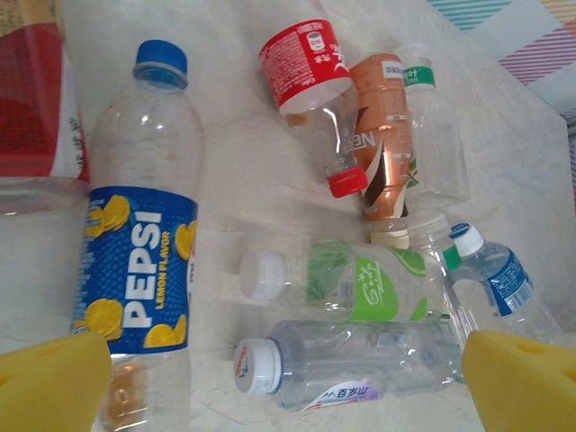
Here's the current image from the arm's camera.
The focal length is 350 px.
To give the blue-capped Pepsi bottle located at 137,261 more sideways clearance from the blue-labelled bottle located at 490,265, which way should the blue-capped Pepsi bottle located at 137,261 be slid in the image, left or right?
left
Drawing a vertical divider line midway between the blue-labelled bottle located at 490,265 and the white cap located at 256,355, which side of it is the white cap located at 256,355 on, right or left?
left
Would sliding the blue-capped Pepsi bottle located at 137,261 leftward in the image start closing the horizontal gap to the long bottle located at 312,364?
no
